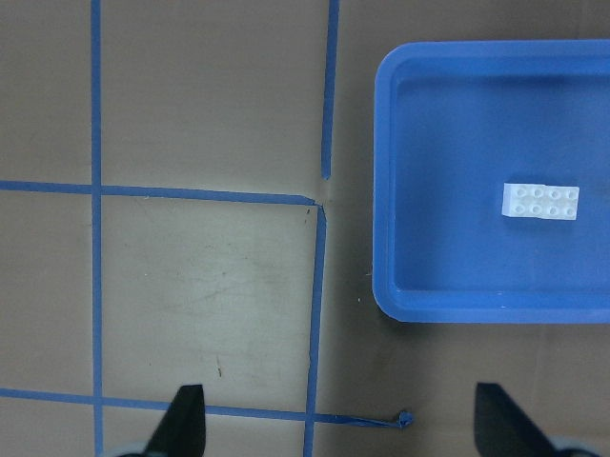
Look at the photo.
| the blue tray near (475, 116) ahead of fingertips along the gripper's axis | 29.4 centimetres. |
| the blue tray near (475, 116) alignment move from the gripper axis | Right by 15.5 centimetres / up by 14.1 centimetres. |
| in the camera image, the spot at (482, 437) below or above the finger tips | Below. |
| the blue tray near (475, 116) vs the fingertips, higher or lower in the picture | Higher. |
